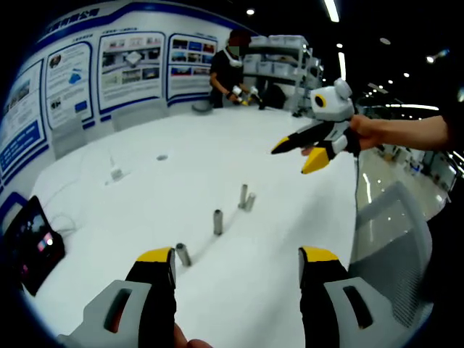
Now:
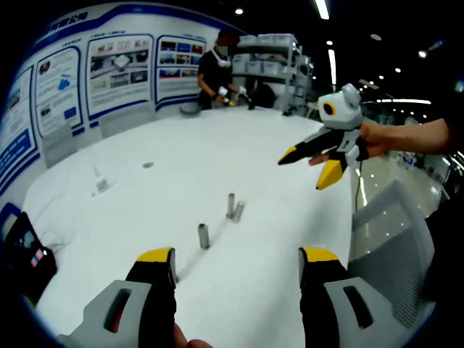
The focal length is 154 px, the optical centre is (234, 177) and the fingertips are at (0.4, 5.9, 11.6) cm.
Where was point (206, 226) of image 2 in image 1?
[221, 212]
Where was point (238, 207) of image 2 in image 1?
[249, 199]
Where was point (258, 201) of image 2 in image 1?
[268, 194]
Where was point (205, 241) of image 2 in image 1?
[218, 227]
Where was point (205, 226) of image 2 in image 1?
[220, 212]
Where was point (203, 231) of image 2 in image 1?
[218, 217]
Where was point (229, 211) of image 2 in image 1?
[241, 201]
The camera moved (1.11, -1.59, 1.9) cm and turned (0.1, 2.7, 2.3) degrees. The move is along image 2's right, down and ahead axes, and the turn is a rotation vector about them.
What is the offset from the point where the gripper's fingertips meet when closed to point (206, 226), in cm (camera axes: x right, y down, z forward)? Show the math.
Same point in image 1: (221, 212)
Lens distortion: too large to triangulate
Depth by eye ≈ 21.4 cm
Right of the camera ≈ -4.1 cm
Down from the camera ≈ 7.1 cm
Offset = (right, down, depth) − fingertips = (-4.1, 7.1, 21.4) − (0.4, 5.9, 11.6) = (-4.5, 1.2, 9.8) cm
If I closed now, would that point be between the fingertips? no
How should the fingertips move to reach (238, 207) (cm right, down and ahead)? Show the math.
Same point in image 1: (249, 199)
Lens distortion: small
Without the rotation = (249, 199) rotated by (-0.1, -2.7, -2.3) degrees = (243, 199)
Shift in y = 199 − 207 = -8 px, too small to triangulate
Depth by eye ≈ 31.9 cm
Right of the camera = (x − centre x) × depth / focal length = (238 − 234) × 31.9 / 154 = 0.8 cm
Down from the camera = (y − centre y) × depth / focal length = (207 − 177) × 31.9 / 154 = 6.2 cm
Offset = (right, down, depth) − fingertips = (0.8, 6.2, 31.9) − (0.4, 5.9, 11.6) = (0.4, 0.3, 20.3) cm
If I closed now, would that point be between the fingertips? no
